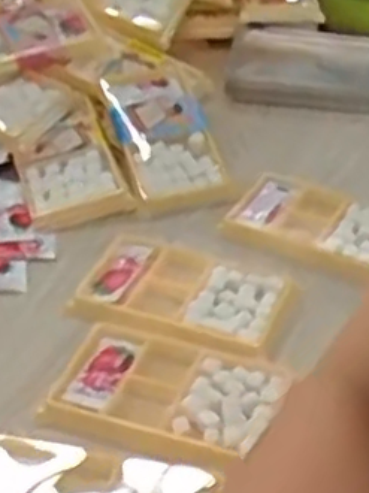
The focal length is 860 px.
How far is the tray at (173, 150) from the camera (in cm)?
65.8
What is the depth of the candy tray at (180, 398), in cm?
48.4
